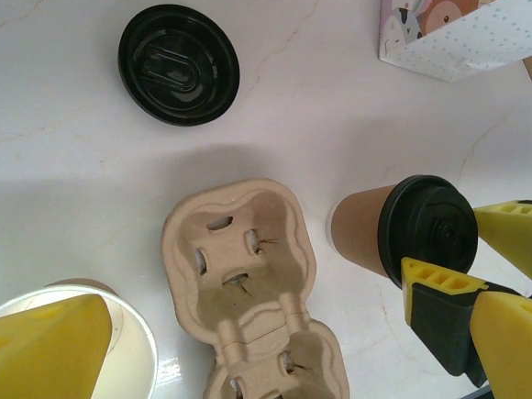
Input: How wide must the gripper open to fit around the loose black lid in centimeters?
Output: ~9.0 cm
